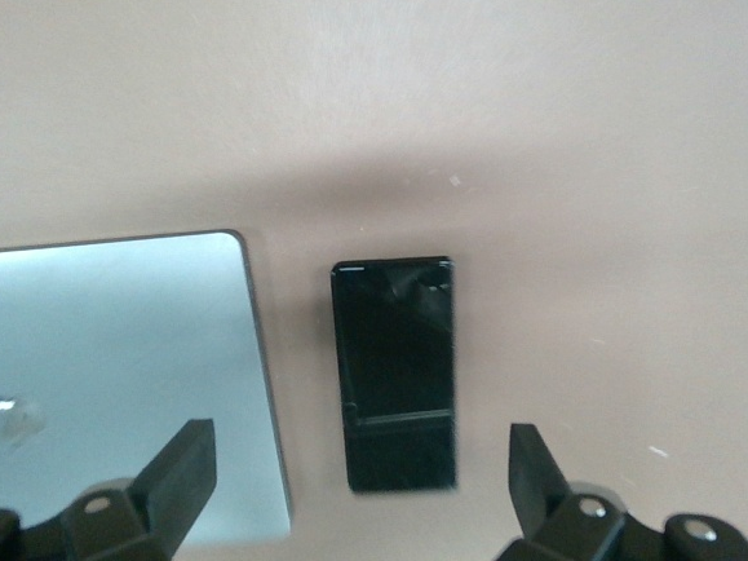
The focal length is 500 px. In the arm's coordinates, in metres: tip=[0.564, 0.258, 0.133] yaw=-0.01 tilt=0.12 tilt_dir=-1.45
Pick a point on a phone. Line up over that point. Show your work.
Phone: at (390, 303)
Going straight down, the gripper lands at: (376, 303)
Offset right in the picture: about 0.008 m
Offset up in the picture: about 0.000 m
Picture right, in the arm's axes = (cos(yaw), sin(yaw)) = (cos(-0.01), sin(-0.01)) = (1.000, -0.010)
Picture up, in the arm's axes = (-sin(yaw), cos(yaw)) = (0.010, 1.000)
Move = offset right * picture right + offset up * picture up = 0.008 * (1.000, -0.010) + 0.000 * (0.010, 1.000) = (0.008, 0.000) m
Target = tip + move = (0.564, 0.258) + (0.008, 0.000) = (0.572, 0.258) m
Distance to move = sqrt(0.008^2 + 0.000^2) = 0.008 m
Lined up before moving (within 0.02 m)? 0.008 < 0.02, so yes
